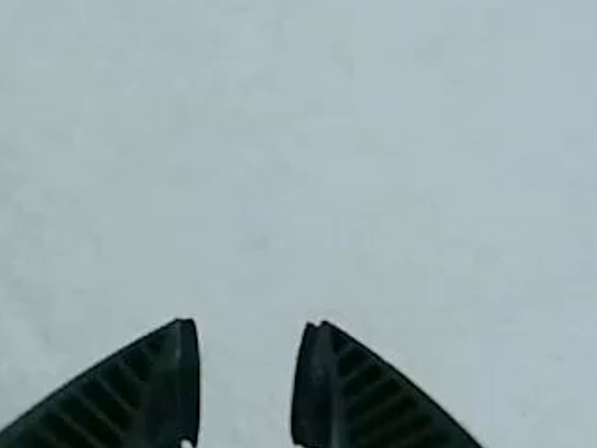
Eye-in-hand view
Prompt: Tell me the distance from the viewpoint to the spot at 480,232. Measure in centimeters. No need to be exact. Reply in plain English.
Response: The spot at 480,232 is at a depth of 29 cm.

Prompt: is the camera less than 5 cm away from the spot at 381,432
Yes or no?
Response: No.

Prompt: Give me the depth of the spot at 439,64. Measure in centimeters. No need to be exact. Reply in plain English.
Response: The camera's distance to the spot at 439,64 comes out to 31 cm.

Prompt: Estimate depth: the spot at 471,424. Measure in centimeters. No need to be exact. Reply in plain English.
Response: The range from the camera to the spot at 471,424 is 27 cm.

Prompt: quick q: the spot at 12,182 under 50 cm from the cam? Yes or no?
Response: Yes.

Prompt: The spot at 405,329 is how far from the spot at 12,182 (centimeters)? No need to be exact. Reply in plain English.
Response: The 3D distance between the spot at 12,182 and the spot at 405,329 comes to 14 cm.

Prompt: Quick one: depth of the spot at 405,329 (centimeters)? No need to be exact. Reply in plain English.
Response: Along the camera's viewing axis, the spot at 405,329 is 28 cm out.

